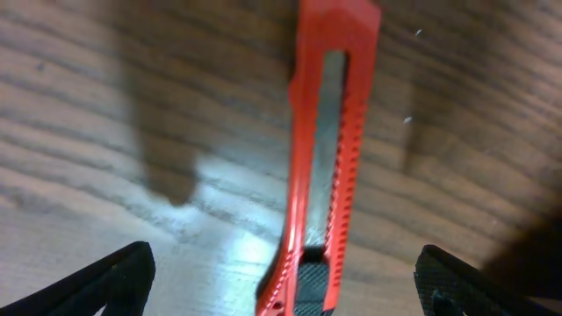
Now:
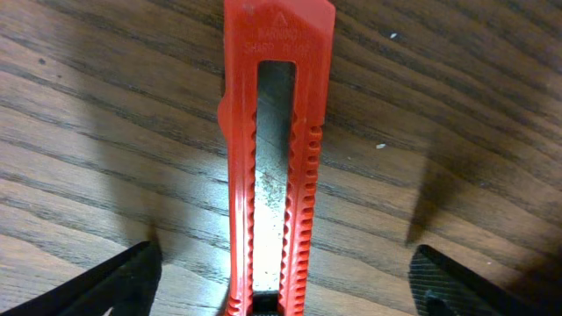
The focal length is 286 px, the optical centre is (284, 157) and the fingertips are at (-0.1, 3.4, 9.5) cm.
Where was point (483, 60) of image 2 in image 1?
[487, 51]
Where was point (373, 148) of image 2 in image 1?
[401, 121]
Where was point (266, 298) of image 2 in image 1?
[313, 251]
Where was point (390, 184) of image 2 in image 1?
[414, 153]
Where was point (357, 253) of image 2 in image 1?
[386, 214]
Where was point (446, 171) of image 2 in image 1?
[458, 141]
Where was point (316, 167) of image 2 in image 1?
[360, 134]
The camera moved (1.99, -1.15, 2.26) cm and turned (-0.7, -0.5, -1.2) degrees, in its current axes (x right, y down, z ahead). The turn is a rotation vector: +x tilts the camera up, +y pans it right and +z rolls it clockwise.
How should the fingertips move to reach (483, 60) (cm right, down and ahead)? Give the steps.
Same point in image 1: (487, 51)
Lens distortion: small, but the parallax is too slight for a reliable depth
Depth ≈ 8.4 cm
Right of the camera = (x - centre x) × depth / focal length = (483 - 284) × 8.4 / 286 = 5.8 cm
Down from the camera = (y - centre y) × depth / focal length = (60 - 157) × 8.4 / 286 = -2.8 cm
From the fingertips = (right, down, depth) - fingertips = (5.8, -2.8, 8.4) - (-0.1, 3.4, 9.5) = (5.9, -6.2, -1.1) cm
Would closing now pinch that exact spot? no
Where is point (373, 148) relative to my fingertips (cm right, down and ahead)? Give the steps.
Same point in image 1: (401, 121)
Lens distortion: small
Without the rotation = (401, 121) rotated by (0.7, 0.5, 1.2) degrees = (405, 120)
Shift in x = 405 - 373 = 32 px
Pixels from centre = 405 - 284 = 121 px
Depth = (focal length × move right - pixels from centre × move ahead) / shift = (286 × 1.99 - 121 × 2.26) / 32 = (569.14 - 273.46) / 32 = 295.68 / 32 = 9.2 cm
Right of the camera = (x - centre x) × depth / focal length = (373 - 284) × 9.2 / 286 = 2.9 cm
Down from the camera = (y - centre y) × depth / focal length = (148 - 157) × 9.2 / 286 = -0.3 cm
From the fingertips = (right, down, depth) - fingertips = (2.9, -0.3, 9.2) - (-0.1, 3.4, 9.5) = (3.0, -3.7, -0.3) cm
Would closing now pinch that exact spot? no
